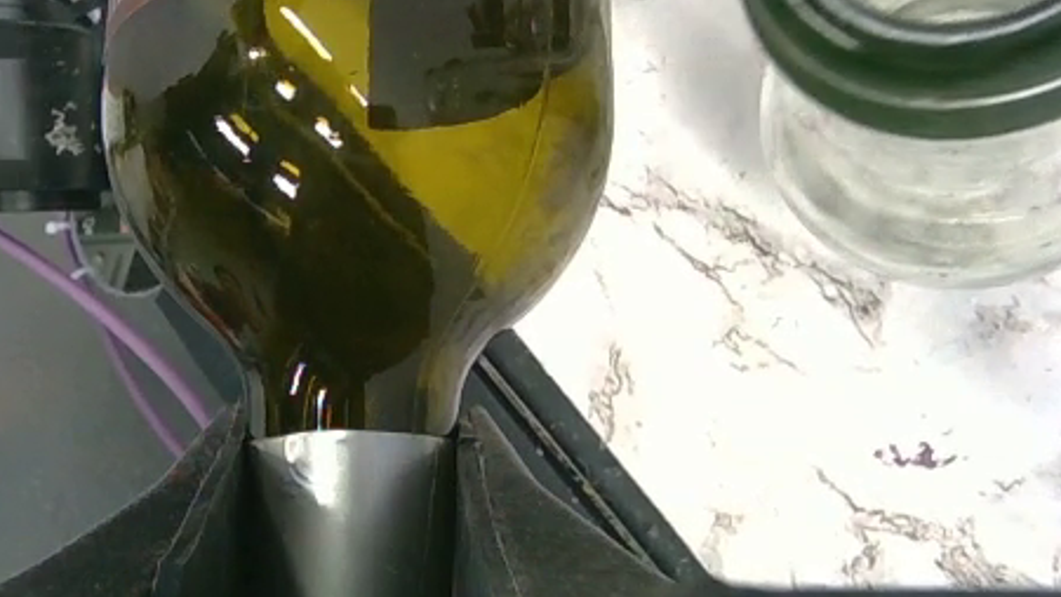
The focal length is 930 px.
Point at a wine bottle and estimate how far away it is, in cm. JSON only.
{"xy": [358, 66], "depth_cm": 10.6}
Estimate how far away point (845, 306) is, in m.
0.335
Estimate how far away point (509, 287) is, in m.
0.121
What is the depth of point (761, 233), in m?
0.347
